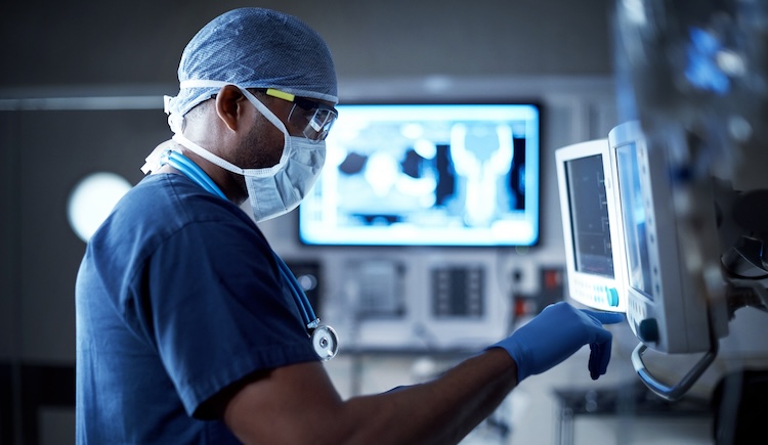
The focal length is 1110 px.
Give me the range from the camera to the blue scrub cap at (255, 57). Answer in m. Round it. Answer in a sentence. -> Seen from the camera, the blue scrub cap at (255, 57) lies at a depth of 1.5 metres.
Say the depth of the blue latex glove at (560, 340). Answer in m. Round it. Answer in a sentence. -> The estimated depth of the blue latex glove at (560, 340) from the camera is 1.4 metres.
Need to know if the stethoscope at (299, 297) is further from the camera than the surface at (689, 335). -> yes
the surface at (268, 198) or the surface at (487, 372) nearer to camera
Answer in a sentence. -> Between the surface at (268, 198) and the surface at (487, 372), the one closer to the camera is the surface at (487, 372).
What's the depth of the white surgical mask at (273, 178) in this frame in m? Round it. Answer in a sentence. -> The camera is separated from the white surgical mask at (273, 178) by 1.6 metres.
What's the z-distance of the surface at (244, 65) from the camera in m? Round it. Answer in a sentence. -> As far as I can tell, the surface at (244, 65) is 1.5 metres from the camera.
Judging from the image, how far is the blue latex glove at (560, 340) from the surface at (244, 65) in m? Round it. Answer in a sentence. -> A straight line from the blue latex glove at (560, 340) to the surface at (244, 65) would be 0.6 metres long.
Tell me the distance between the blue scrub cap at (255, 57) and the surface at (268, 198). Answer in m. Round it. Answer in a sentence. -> The direct distance between the blue scrub cap at (255, 57) and the surface at (268, 198) works out to 0.2 metres.
